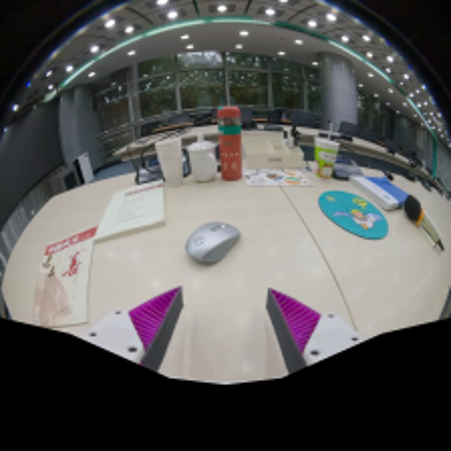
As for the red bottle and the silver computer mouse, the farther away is the red bottle.
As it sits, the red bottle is 20.8 centimetres tall.
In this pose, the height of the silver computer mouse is 3.5 centimetres.
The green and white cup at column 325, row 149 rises 13.4 centimetres from the table.
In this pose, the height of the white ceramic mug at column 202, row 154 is 11.4 centimetres.
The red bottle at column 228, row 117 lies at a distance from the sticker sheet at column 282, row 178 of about 25.3 centimetres.
